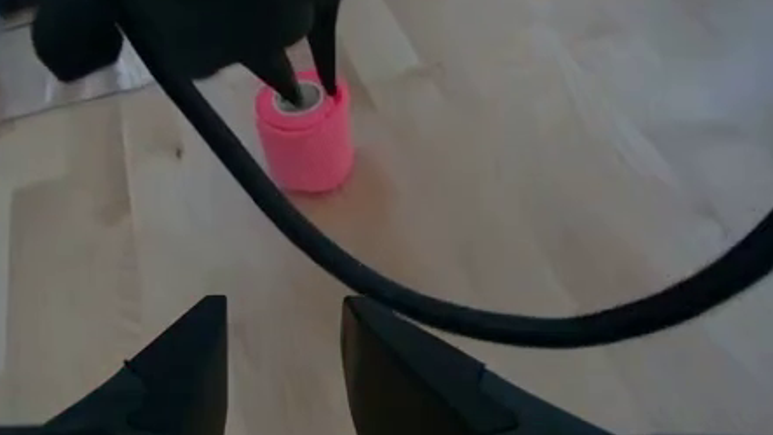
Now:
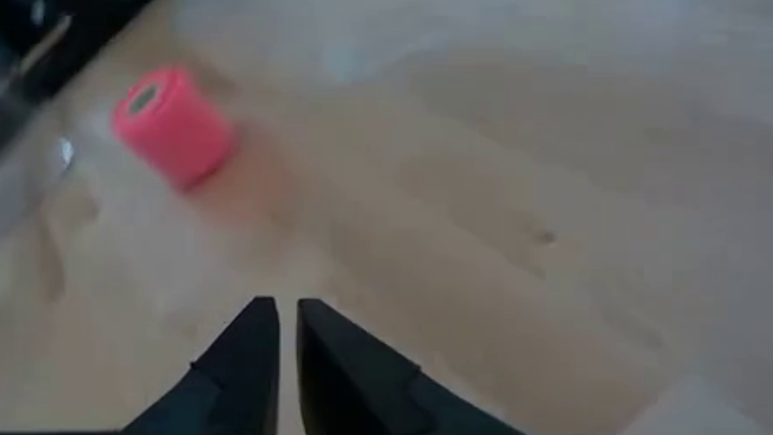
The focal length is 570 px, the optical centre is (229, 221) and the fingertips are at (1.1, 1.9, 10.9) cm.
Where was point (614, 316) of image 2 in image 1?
out of view
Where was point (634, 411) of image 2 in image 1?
out of view
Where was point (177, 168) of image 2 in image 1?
[291, 180]
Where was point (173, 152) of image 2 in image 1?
[295, 167]
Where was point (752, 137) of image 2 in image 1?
out of view
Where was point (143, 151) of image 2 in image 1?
[269, 148]
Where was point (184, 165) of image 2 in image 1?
[298, 181]
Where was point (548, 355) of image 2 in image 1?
out of view
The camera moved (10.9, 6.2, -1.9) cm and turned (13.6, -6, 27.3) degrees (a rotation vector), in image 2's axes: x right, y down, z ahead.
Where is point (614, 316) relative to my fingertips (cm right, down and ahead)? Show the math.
Match in image 1: out of view, so can't triangulate
Depth by eye ≈ 18.6 cm
Right of the camera = (x - centre x) * depth / focal length = (614 - 229) * 18.6 / 570 = 12.6 cm
Down from the camera = (y - centre y) * depth / focal length = (316 - 221) * 18.6 / 570 = 3.1 cm
Offset = (right, down, depth) - fingertips = (12.6, 3.1, 18.6) - (1.1, 1.9, 10.9) = (11.5, 1.2, 7.7) cm
If I closed now, would that point be between the fingertips? no
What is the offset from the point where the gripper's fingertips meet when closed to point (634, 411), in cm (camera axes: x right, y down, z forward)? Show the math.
Match in image 1: out of view, so can't triangulate
Depth by eye ≈ 16.9 cm
Right of the camera = (x - centre x) * depth / focal length = (634 - 229) * 16.9 / 570 = 12.0 cm
Down from the camera = (y - centre y) * depth / focal length = (411 - 221) * 16.9 / 570 = 5.6 cm
Offset = (right, down, depth) - fingertips = (12.0, 5.6, 16.9) - (1.1, 1.9, 10.9) = (10.9, 3.7, 6.0) cm
If I closed now, would that point be between the fingertips? no
